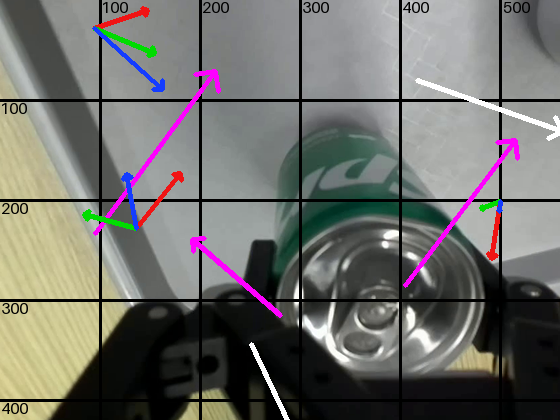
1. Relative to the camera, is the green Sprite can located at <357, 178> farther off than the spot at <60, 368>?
No
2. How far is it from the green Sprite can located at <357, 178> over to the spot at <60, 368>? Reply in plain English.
Measured point to point, the green Sprite can located at <357, 178> and the spot at <60, 368> are 227 millimetres apart.
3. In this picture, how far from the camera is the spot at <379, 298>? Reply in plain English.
The camera's distance to the spot at <379, 298> comes out to 141 millimetres.
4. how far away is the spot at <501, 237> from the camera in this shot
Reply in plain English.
The spot at <501, 237> is at a depth of 251 millimetres.
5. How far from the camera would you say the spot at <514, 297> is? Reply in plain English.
Looking through the camera, the spot at <514, 297> is about 122 millimetres away.
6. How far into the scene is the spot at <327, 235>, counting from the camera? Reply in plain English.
From the look of it, the spot at <327, 235> is 136 millimetres from the camera.
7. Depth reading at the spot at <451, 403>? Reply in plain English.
The z-distance from the camera to the spot at <451, 403> is 87 millimetres.
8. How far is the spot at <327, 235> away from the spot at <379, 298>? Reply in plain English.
The distance of the spot at <327, 235> from the spot at <379, 298> is about 25 millimetres.
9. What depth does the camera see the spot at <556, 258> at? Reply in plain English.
The camera depth at the spot at <556, 258> is 252 millimetres.
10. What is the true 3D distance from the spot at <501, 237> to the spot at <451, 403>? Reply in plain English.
The estimated distance from the spot at <451, 403> to the spot at <501, 237> is 185 millimetres.
